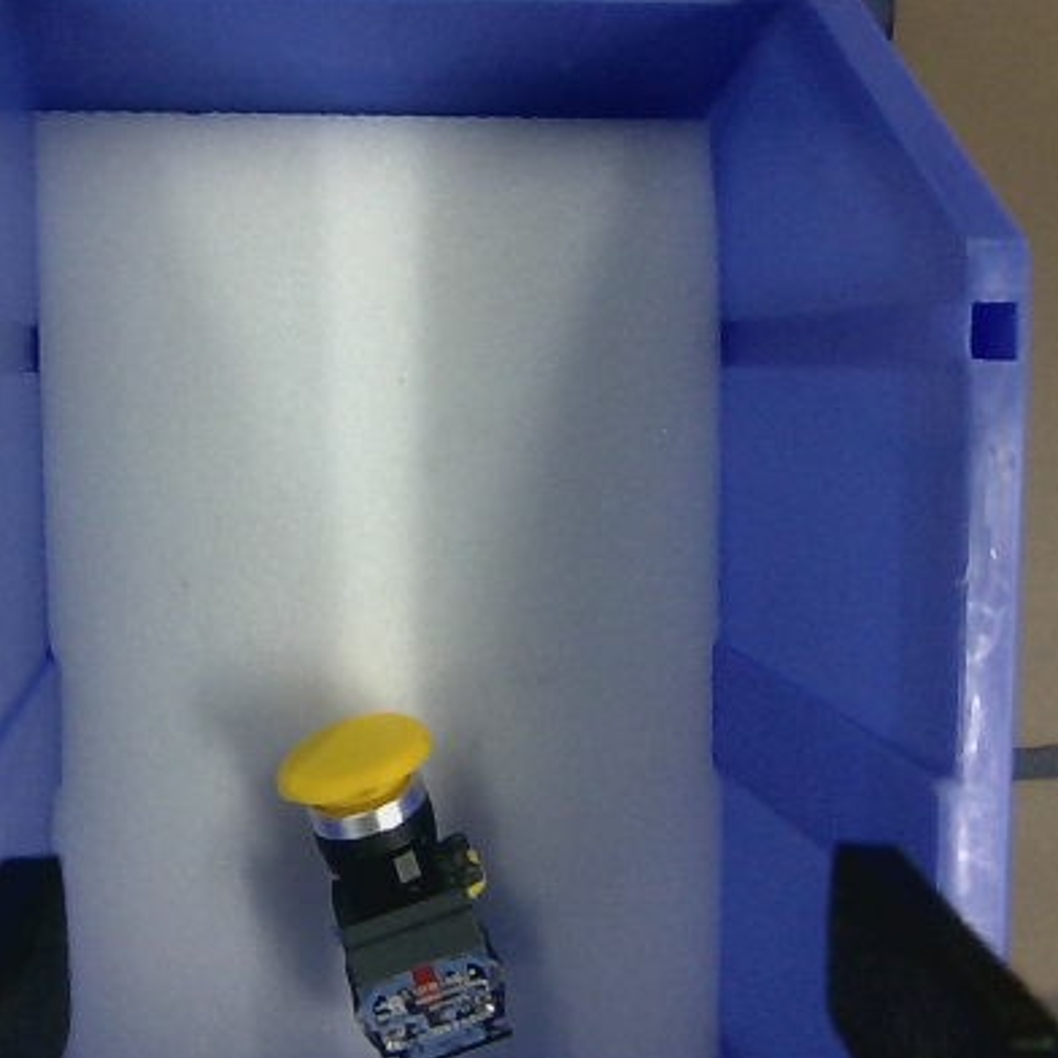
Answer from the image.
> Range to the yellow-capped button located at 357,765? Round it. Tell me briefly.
The depth of the yellow-capped button located at 357,765 is 12 in.
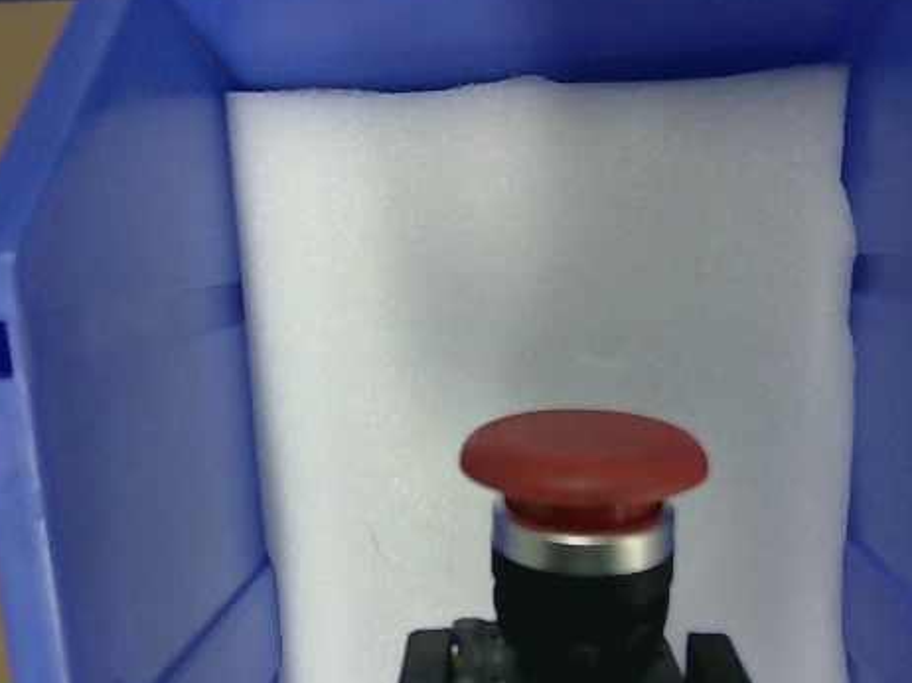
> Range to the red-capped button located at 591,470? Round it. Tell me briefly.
The depth of the red-capped button located at 591,470 is 5 in.
